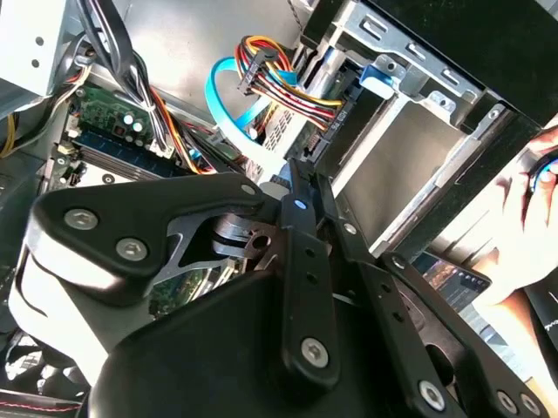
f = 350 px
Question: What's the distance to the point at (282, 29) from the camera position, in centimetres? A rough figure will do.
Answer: The depth is 29 centimetres.

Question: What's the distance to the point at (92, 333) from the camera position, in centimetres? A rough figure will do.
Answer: The depth is 6 centimetres.

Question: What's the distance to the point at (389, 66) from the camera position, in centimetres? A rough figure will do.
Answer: The depth is 16 centimetres.

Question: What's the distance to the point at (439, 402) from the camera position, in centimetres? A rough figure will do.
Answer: The depth is 6 centimetres.

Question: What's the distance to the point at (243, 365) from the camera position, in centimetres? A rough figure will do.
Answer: The depth is 6 centimetres.

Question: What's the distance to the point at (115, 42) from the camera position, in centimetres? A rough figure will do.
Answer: The depth is 18 centimetres.

